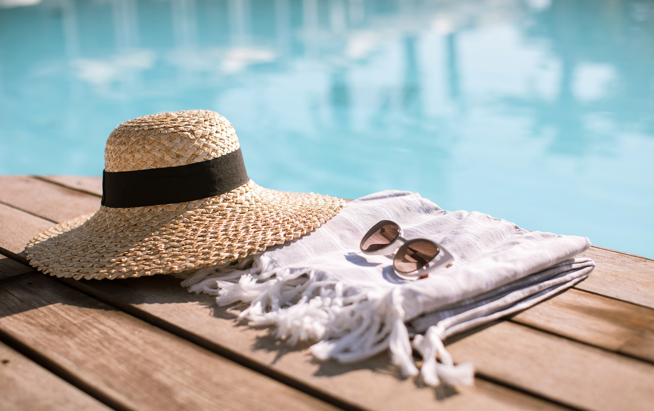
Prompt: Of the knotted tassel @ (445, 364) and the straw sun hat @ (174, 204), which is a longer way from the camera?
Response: The straw sun hat

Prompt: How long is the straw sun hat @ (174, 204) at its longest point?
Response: Around 17.1 inches

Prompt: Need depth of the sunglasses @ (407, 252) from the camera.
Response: Around 30.0 inches

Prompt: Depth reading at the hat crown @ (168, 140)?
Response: Around 33.1 inches

